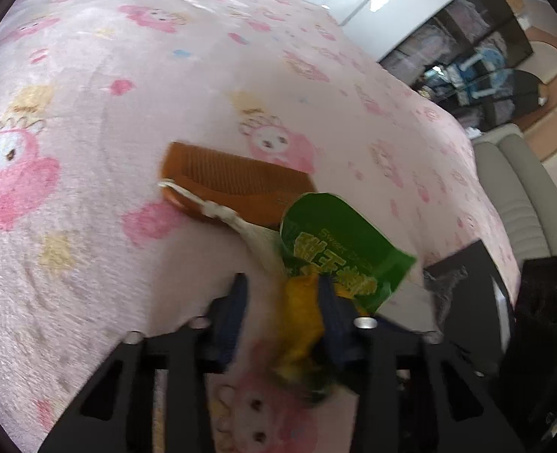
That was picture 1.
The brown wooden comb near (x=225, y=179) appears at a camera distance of 130 millimetres.
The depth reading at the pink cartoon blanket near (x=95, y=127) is 86 millimetres.
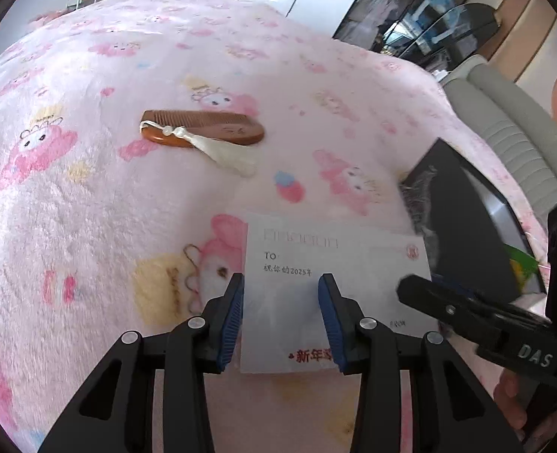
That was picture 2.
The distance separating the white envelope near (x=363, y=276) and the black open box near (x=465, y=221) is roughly 169 millimetres.
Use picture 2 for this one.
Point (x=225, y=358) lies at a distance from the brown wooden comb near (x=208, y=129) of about 179 millimetres.
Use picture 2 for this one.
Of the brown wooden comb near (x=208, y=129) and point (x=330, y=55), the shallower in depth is the brown wooden comb near (x=208, y=129).
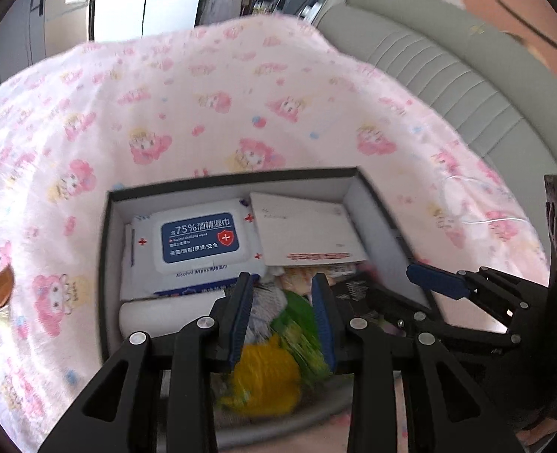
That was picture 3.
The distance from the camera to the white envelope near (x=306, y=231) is 257 millimetres.
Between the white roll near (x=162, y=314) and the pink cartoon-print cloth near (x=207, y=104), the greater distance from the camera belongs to the pink cartoon-print cloth.
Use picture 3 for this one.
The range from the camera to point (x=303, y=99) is 455 millimetres.
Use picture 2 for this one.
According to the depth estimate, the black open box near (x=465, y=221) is 192 millimetres from the camera.
